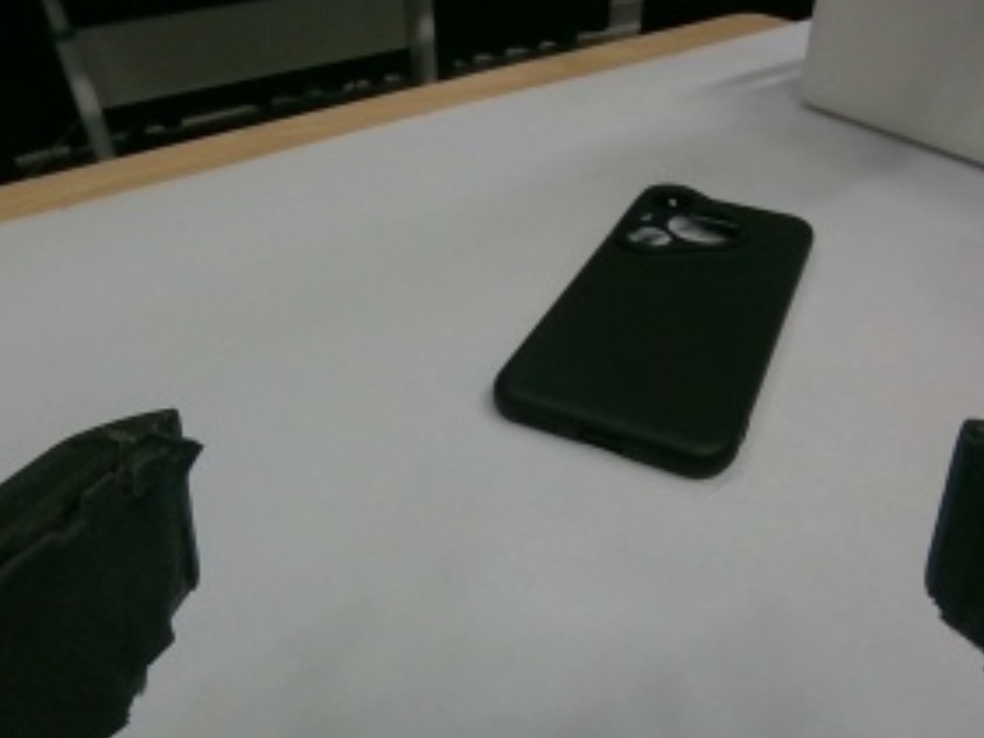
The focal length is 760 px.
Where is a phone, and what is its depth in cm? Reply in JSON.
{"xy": [632, 372], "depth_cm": 24.3}
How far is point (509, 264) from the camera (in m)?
0.314
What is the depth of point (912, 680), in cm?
17.3
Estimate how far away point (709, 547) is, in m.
0.203
